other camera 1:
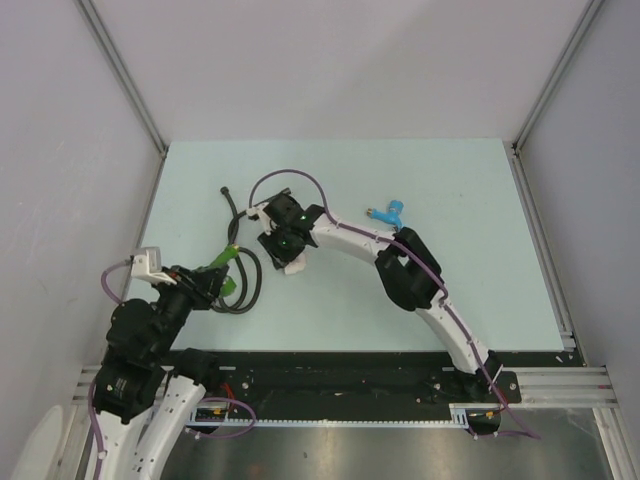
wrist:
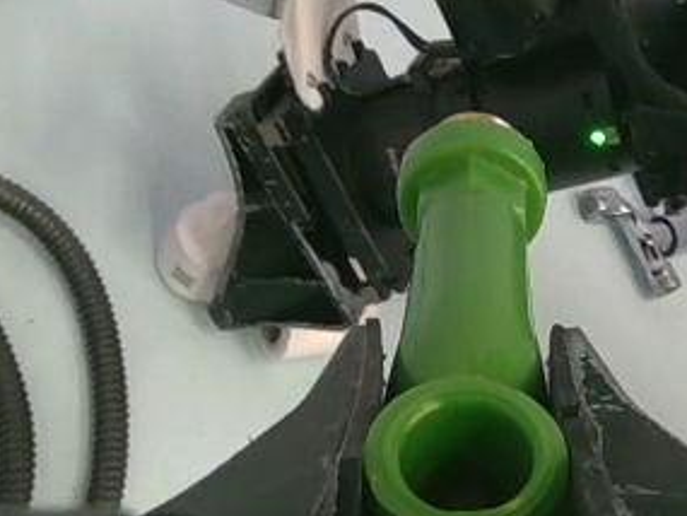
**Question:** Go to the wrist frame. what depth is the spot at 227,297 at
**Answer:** About 0.419 meters.

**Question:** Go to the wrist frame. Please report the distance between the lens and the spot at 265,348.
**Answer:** About 0.455 meters.

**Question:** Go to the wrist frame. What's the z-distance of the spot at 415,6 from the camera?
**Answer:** About 0.624 meters.

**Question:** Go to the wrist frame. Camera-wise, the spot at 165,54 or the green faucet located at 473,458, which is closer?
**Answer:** The green faucet located at 473,458.

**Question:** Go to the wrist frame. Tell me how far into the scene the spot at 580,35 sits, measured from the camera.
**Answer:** About 0.295 meters.

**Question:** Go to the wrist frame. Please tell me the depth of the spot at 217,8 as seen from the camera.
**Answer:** About 0.543 meters.

